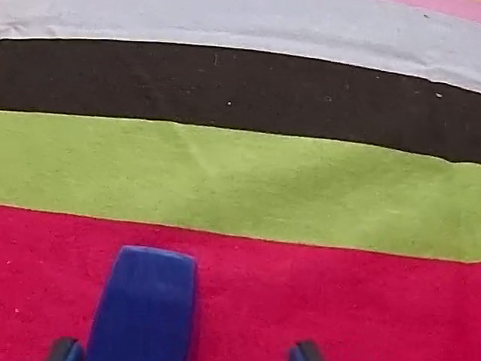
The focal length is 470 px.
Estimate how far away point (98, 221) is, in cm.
14.9
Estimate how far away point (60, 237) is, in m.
0.147
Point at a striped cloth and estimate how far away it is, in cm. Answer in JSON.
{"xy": [341, 33], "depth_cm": 18.9}
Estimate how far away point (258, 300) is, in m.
0.137
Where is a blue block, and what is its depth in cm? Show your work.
Pixel: (140, 337)
Endpoints: (90, 337), (187, 357)
Span in pixels = √((187 - 90)² + (357 - 337)²) = 99 px
Actual span ≈ 2.3 cm
Depth = focal length · actual span / span in pixels = 470 · 2.3 / 99 = 10.9 cm
